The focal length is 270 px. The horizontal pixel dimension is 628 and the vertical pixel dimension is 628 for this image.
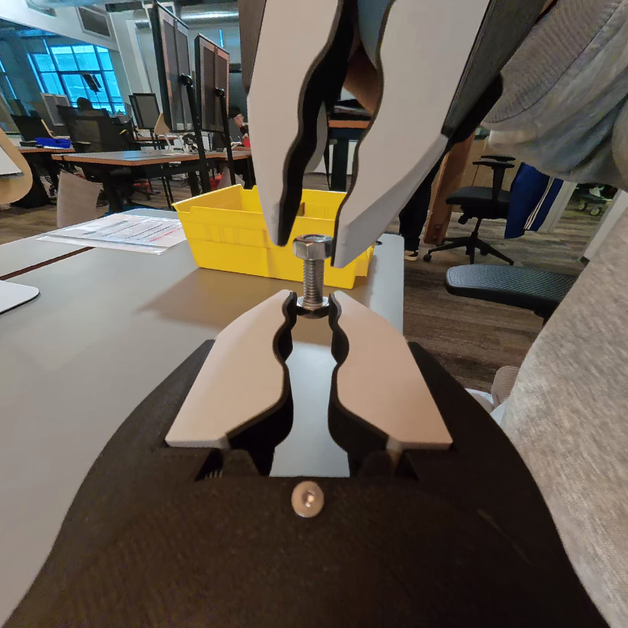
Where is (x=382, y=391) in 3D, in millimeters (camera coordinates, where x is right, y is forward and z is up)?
(19, 76, -22)

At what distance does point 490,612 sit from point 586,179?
343 mm

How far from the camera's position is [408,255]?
2.368 meters

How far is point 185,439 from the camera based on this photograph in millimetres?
64

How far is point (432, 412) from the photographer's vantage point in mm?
70

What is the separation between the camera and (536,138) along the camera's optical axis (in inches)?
8.52

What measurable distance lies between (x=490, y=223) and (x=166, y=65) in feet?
12.340

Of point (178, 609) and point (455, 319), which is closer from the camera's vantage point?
point (178, 609)

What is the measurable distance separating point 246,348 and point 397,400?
0.050 m

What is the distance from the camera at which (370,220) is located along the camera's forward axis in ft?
0.327

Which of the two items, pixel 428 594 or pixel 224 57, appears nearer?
pixel 428 594

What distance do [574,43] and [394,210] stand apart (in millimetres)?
171

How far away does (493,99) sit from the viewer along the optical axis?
0.092 m

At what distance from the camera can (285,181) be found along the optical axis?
0.104m

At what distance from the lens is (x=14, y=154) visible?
0.335 metres

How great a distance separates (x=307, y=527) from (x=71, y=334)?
37.8 cm

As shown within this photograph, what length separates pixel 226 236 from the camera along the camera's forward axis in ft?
1.333

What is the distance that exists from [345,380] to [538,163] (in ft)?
0.987

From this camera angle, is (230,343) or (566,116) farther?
(566,116)

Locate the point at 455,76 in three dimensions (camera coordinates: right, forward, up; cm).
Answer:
(4.1, 7.9, 6.9)

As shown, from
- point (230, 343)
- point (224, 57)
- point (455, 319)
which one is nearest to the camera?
point (230, 343)

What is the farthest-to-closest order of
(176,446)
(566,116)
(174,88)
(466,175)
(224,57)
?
(466,175) > (224,57) > (174,88) > (566,116) > (176,446)

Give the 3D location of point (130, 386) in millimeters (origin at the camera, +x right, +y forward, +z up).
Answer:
(-168, 250, -66)
